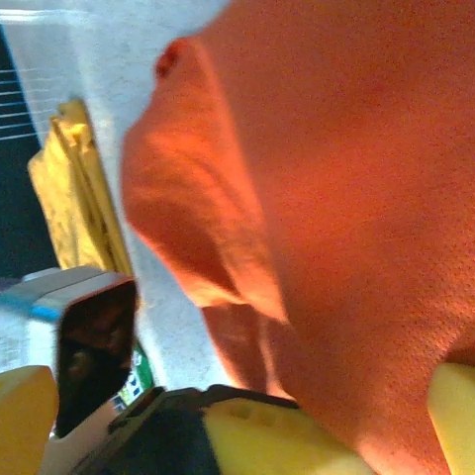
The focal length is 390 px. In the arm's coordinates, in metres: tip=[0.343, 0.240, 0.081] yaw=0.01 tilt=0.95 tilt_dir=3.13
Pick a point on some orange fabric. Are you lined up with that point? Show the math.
Orange fabric: at (336, 167)
Where the gripper would land if lowered vertically: (357, 320)
Gap right in the image ≈ -0.015 m
Gap up in the image ≈ 0.043 m
Image right, in the arm's axes = (cos(yaw), sin(yaw)) = (cos(0.01), sin(0.01)) = (1.000, 0.010)
Image up, in the arm's axes = (-sin(yaw), cos(yaw)) = (-0.010, 1.000)
Move = gap right × image right + gap up × image up = -0.015 × (1.000, 0.010) + 0.043 × (-0.010, 1.000) = (-0.015, 0.043) m
New position = tip + move = (0.343, 0.240) + (-0.015, 0.043) = (0.328, 0.283) m
Length of the move = √((-0.015)² + 0.043²) = 0.046 m
Lined up (within 0.02 m)? 0.046 ≥ 0.02, so no
